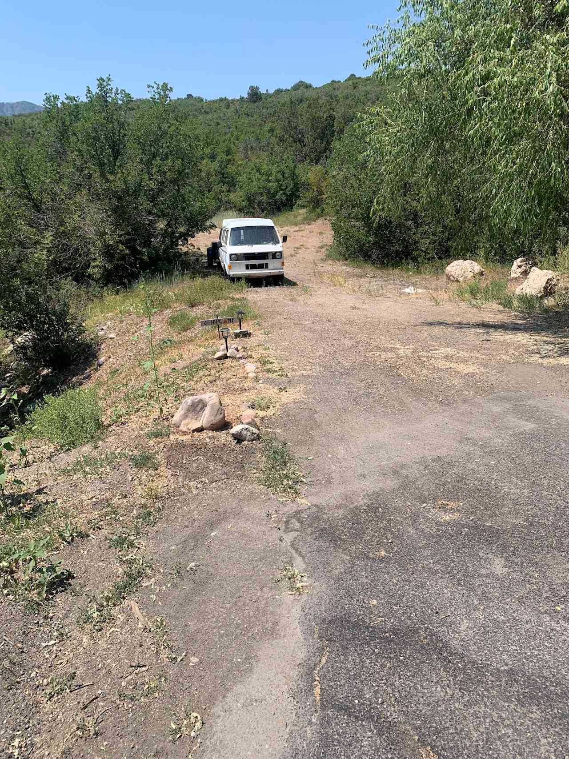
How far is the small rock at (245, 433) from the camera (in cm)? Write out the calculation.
Opposite edges: (230, 433), (260, 433)
Physical size ≈ 32.7 cm
Size in the image = 260 - 230 = 30 px
Focal length ≈ 490 px
Depth = focal length · physical size / size in the image = 490 · 32.7 / 30 = 534.1 cm
